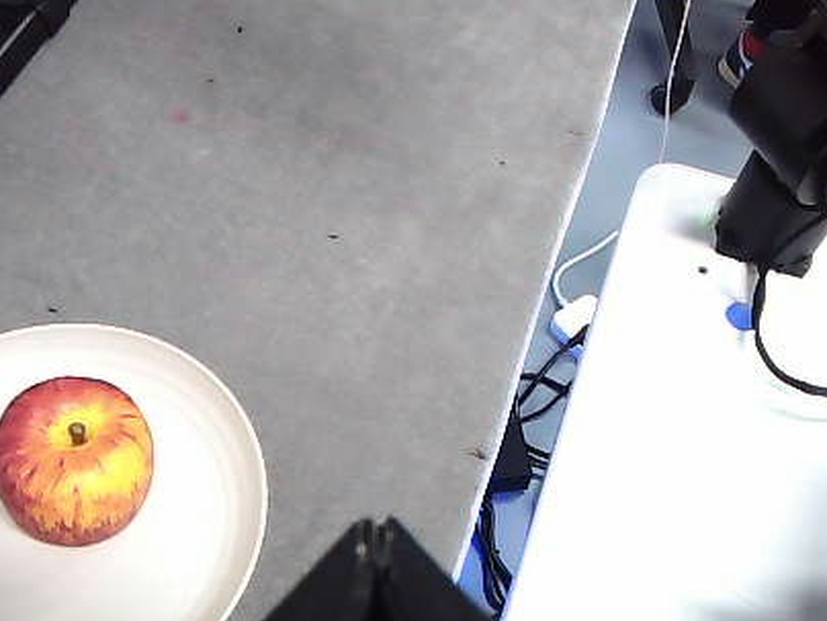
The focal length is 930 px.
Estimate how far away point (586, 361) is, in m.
0.53
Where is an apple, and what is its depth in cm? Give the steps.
Location: (70, 441)
Opposite edges: (71, 378), (71, 544)
Span in the image = 544 - 378 = 166 px
Physical span ≈ 7.8 cm
Depth = focal length * physical span / span in the image = 930 * 7.8 / 166 = 43.7 cm
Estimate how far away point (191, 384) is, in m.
0.48
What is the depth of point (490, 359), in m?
0.52
